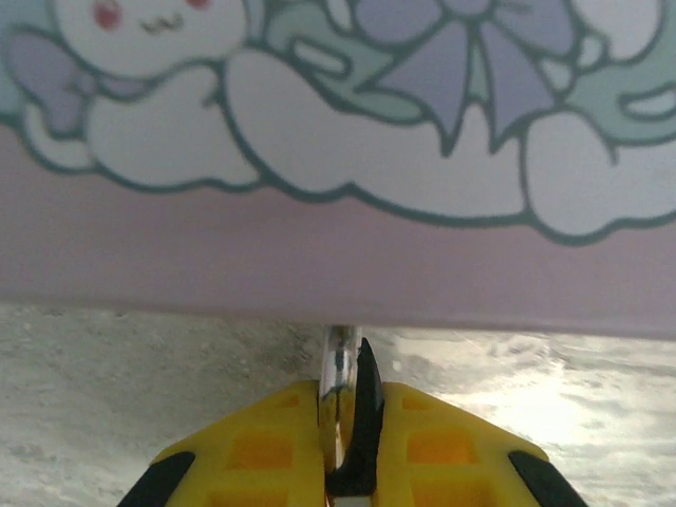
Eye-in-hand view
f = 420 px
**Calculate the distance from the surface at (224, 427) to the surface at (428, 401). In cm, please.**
~3.8 centimetres

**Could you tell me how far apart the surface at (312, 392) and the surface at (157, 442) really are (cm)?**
~5.2 centimetres

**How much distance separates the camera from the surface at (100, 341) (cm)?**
~10.4 centimetres

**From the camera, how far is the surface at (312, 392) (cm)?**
~8.5 centimetres

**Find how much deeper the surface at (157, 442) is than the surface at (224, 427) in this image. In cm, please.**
~3.6 centimetres

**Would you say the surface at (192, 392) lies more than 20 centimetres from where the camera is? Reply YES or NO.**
NO

